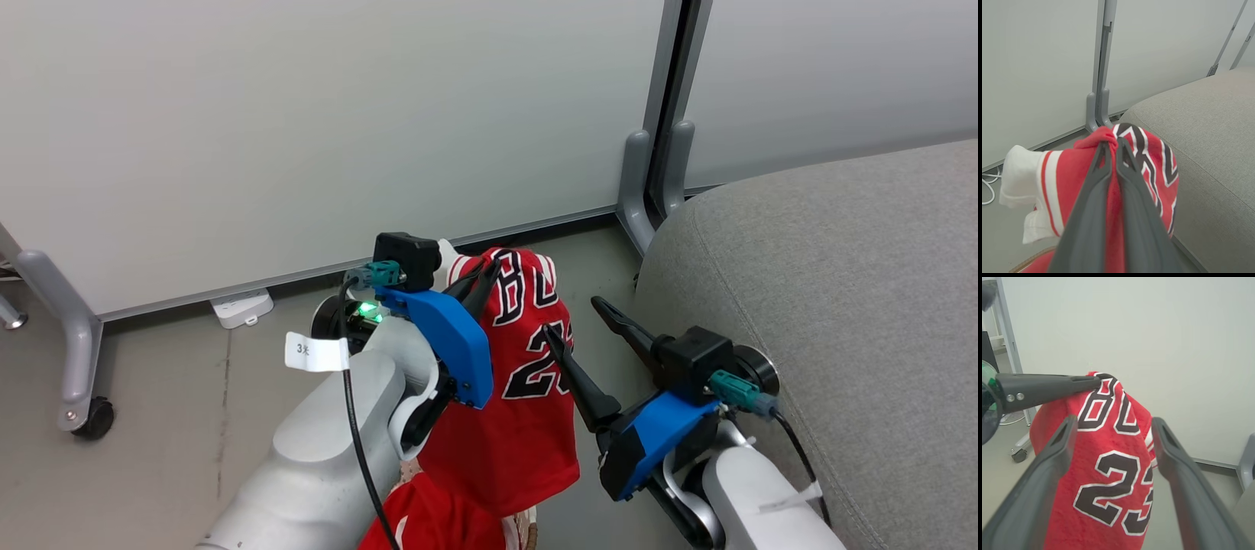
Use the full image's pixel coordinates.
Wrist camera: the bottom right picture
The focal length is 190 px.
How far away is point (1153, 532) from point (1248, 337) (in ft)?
2.129

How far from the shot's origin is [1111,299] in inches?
22.41

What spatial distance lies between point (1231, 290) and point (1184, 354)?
0.197 metres

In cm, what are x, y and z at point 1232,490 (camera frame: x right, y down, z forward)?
(44.3, 30.0, 71.6)

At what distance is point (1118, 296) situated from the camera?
559mm

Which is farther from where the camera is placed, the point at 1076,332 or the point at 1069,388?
the point at 1076,332

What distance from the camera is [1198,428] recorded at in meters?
0.692

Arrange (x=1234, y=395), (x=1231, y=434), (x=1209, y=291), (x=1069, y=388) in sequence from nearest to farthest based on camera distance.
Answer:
(x=1069, y=388), (x=1209, y=291), (x=1234, y=395), (x=1231, y=434)

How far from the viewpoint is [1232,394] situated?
0.597 metres

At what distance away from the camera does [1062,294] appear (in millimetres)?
606

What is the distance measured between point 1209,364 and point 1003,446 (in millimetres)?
1012

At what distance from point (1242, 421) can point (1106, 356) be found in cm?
52.2

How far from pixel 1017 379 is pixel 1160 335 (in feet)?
1.807

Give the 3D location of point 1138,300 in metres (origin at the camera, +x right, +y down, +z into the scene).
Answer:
(0.059, -0.339, 0.549)

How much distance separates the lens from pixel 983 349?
1730 mm

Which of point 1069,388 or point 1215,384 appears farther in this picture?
point 1215,384

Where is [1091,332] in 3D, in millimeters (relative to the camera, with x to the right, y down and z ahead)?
(-97, -282, 639)

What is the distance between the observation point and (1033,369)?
2.592ft

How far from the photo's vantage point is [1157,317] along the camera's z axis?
21.86 inches

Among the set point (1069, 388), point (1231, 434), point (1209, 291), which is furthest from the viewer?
point (1231, 434)

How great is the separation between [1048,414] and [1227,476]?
84.5 centimetres

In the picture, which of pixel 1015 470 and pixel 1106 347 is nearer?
pixel 1106 347

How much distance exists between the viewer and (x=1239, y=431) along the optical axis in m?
0.652
